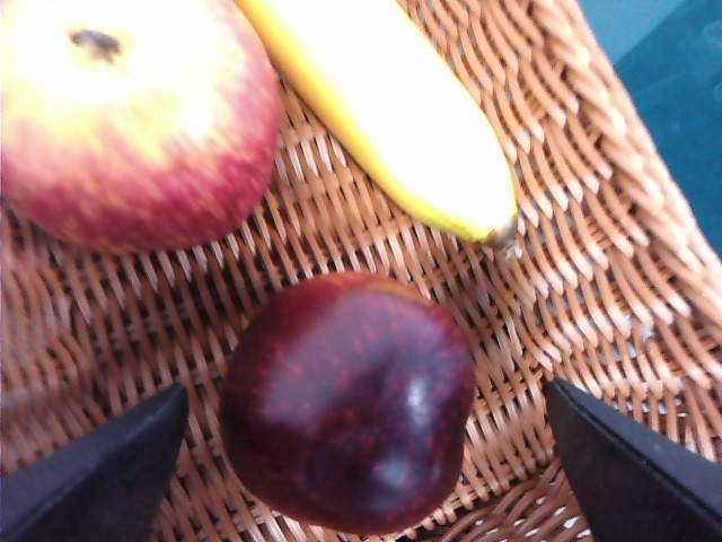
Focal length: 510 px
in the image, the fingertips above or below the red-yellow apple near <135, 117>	below
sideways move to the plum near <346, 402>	0.6cm left
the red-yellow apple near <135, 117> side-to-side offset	4.8cm left
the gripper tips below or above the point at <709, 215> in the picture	below
